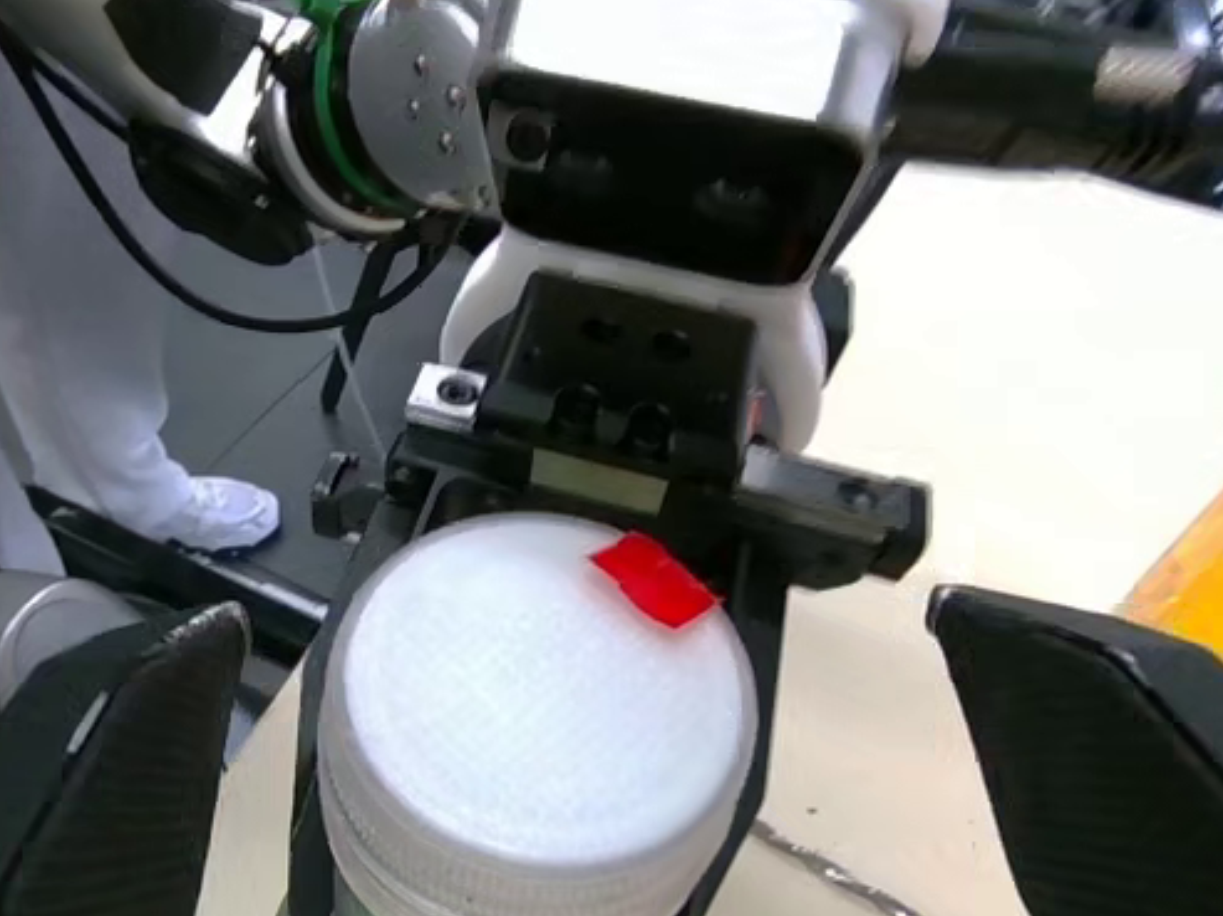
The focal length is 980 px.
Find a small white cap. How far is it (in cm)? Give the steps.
Pixel: (539, 750)
Endpoints: (329, 687), (733, 810)
Apparent span = √((733 − 329)² + (810 − 687)²) = 422 px
Real span ≈ 3.9 cm
Depth = focal length × real span ÷ apparent span = 980 × 3.9 ÷ 422 = 9.1 cm
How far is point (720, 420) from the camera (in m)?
0.127
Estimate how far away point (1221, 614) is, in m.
0.293
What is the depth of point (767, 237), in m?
0.117
